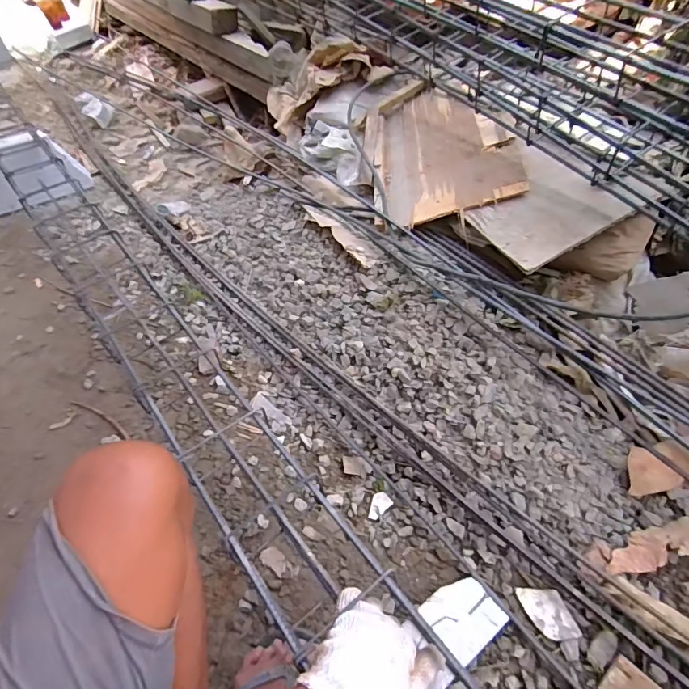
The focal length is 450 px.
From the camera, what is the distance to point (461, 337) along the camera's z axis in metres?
0.852

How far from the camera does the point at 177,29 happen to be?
5.931 feet

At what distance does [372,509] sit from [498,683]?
1.000ft

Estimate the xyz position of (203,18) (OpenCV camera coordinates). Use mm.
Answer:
(-491, -1136, 1570)

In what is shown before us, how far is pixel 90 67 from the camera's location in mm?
2163

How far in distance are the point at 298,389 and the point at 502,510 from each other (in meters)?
0.459

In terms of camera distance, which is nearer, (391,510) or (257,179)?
(391,510)

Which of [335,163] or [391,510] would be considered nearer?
[391,510]

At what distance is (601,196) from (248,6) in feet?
4.681

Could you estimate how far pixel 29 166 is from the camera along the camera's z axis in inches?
53.66

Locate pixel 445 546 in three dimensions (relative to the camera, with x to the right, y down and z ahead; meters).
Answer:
(0.168, 0.338, 0.754)

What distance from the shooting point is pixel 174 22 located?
1784mm

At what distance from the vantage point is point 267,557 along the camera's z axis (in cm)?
79.4

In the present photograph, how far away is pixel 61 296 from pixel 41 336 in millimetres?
147

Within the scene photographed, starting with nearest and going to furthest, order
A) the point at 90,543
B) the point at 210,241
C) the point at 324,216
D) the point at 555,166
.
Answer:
the point at 90,543 → the point at 555,166 → the point at 324,216 → the point at 210,241

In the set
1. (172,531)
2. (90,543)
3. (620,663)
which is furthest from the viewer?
(620,663)

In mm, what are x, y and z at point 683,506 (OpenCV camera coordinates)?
(513, 245, 682)

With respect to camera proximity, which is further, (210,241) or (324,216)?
(210,241)

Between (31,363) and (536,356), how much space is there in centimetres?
114.2

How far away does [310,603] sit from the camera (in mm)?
724

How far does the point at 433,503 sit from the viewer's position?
0.794 metres

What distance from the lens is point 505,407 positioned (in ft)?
2.586

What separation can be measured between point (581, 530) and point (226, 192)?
4.208 feet
